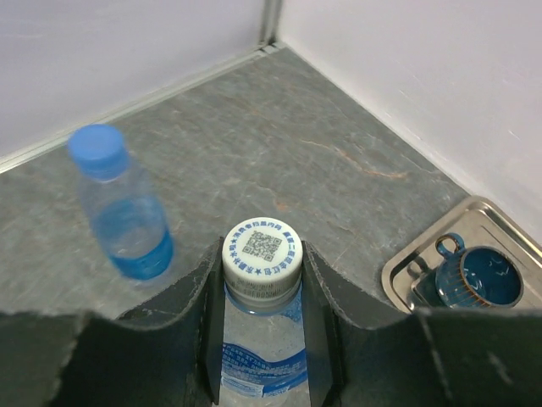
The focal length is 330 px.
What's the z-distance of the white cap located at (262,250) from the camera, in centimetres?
Depth: 11.9 centimetres.

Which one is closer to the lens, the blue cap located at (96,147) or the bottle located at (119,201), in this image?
The blue cap is the nearer one.

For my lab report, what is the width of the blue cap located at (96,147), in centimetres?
It's about 3.0 centimetres across.

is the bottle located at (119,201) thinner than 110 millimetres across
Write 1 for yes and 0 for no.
1

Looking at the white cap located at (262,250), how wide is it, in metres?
Looks like 0.027 metres.

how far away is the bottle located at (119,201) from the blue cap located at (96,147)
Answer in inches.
Looks like 1.8 inches.

